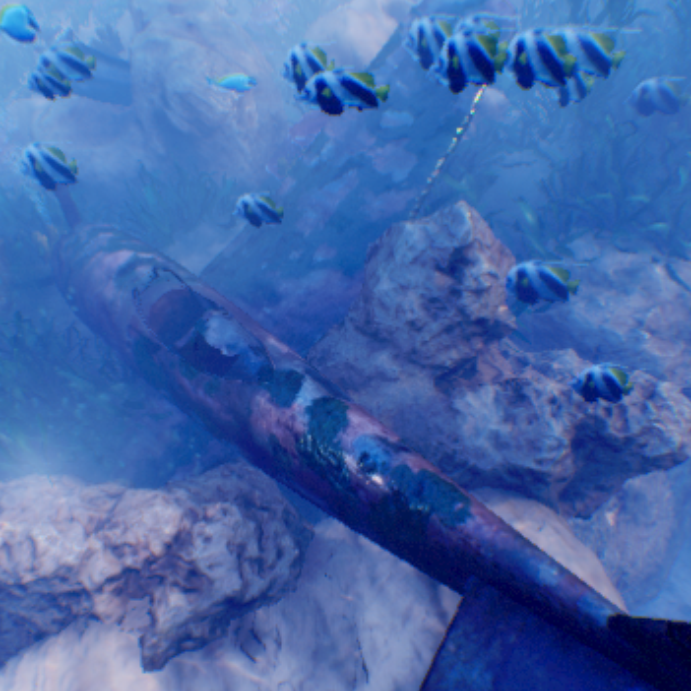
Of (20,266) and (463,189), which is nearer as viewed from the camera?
(463,189)

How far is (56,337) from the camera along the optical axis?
8.69 metres

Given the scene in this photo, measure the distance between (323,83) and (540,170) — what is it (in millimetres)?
7183

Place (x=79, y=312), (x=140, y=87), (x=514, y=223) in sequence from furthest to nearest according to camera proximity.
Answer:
1. (x=140, y=87)
2. (x=514, y=223)
3. (x=79, y=312)

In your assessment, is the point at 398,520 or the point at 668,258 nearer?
the point at 398,520

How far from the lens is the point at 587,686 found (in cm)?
351

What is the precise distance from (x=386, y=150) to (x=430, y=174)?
86 cm

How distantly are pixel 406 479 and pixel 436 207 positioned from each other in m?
5.43

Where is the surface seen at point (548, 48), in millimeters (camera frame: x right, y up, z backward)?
(1414, 2088, -4679)

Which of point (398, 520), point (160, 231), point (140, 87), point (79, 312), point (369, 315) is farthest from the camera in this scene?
point (140, 87)

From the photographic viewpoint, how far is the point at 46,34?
1280 cm

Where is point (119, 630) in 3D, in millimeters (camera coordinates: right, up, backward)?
(-1957, -2464, -5184)

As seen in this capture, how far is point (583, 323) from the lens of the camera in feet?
27.3

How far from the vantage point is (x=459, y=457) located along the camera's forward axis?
6121 millimetres

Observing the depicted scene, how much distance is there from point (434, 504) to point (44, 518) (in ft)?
11.0

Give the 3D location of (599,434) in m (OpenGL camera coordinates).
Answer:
(2.33, -0.84, -5.98)

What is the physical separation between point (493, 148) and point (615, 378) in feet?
21.1

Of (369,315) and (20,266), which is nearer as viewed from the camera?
(369,315)

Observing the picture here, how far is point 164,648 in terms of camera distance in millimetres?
5069

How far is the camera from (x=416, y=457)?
467 cm

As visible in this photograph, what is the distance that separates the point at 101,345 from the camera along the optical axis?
825 centimetres

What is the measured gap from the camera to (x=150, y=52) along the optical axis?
439 inches

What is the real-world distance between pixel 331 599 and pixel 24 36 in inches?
266
